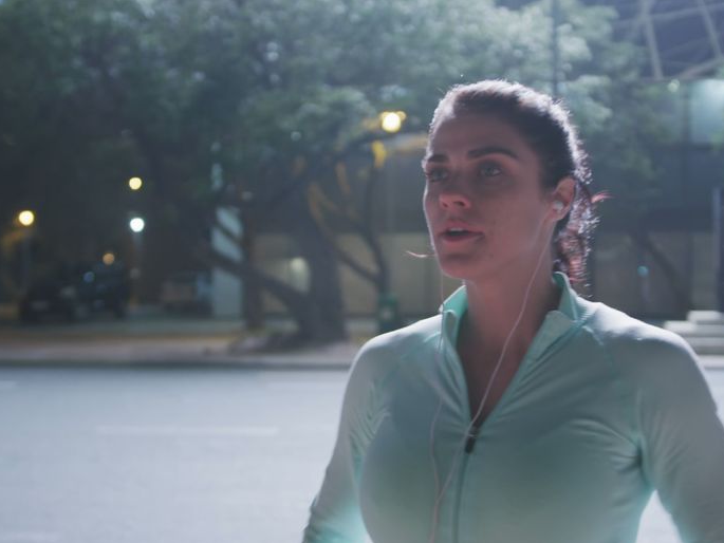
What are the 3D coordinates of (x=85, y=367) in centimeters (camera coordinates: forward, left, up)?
(1974, 472, -163)

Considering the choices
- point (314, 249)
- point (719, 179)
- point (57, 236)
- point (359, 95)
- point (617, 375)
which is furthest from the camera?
point (57, 236)

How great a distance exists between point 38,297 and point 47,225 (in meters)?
3.90

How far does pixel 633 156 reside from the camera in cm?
2584

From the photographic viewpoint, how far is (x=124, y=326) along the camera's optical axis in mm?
31255

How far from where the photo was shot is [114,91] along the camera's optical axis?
21473 millimetres

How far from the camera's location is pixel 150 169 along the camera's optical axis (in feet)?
72.0

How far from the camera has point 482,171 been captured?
1.77 metres

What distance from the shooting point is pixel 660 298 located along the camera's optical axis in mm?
30240

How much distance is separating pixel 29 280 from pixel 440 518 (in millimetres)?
46138

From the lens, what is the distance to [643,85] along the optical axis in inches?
1080

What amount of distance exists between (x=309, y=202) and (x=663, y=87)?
11218 mm

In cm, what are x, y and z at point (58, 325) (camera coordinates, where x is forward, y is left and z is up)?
(3236, 846, -152)

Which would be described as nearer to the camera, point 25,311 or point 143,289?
point 25,311

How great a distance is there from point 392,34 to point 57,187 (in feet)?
39.4

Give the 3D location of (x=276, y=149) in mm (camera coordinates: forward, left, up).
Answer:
(19818, 1474, 2109)

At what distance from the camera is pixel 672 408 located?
64.7 inches

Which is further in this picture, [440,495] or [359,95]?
[359,95]

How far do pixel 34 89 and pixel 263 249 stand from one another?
13.5 m

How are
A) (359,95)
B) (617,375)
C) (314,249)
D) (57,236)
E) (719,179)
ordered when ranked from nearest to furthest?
1. (617,375)
2. (359,95)
3. (314,249)
4. (719,179)
5. (57,236)

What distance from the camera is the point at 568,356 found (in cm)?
173

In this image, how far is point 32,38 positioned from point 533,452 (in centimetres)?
2031

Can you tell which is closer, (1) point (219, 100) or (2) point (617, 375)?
(2) point (617, 375)
